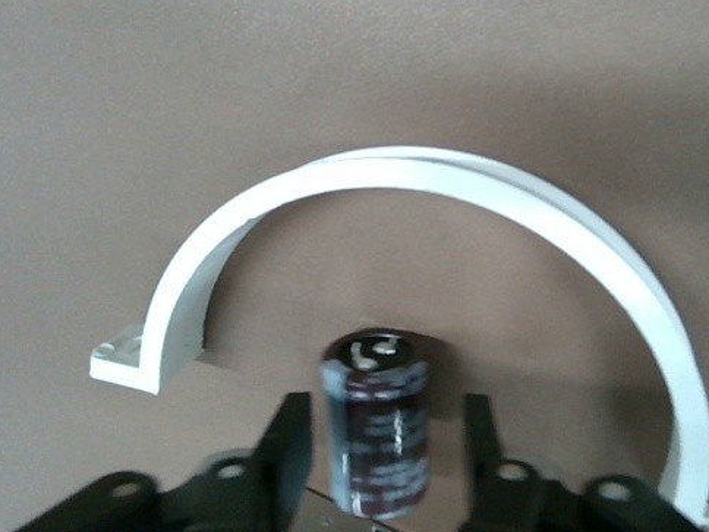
Operator: which way from the jaws is the white bracket at pixel (431, 173) in the image, right or left?
Robot: Right.
Operator: up or down in the image to move the gripper away from the white bracket at pixel (431, 173)?
Robot: Down.
Operator: Camera directions only: what left/right, up/down and forward/back move takes the dark capacitor at pixel (374, 444) to the white bracket at pixel (431, 173)?
Robot: 0.6 inches to the right; 2.7 inches up; 0.8 inches back.
